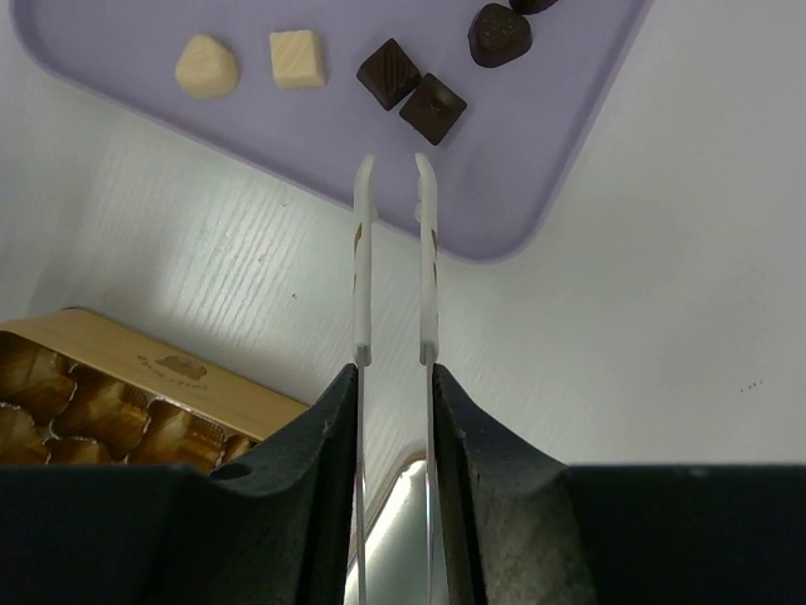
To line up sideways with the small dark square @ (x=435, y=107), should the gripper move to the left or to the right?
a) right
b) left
a

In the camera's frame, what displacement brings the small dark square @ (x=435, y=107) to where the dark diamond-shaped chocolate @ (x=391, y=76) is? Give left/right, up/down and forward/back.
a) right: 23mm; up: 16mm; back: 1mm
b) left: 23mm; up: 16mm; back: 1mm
b

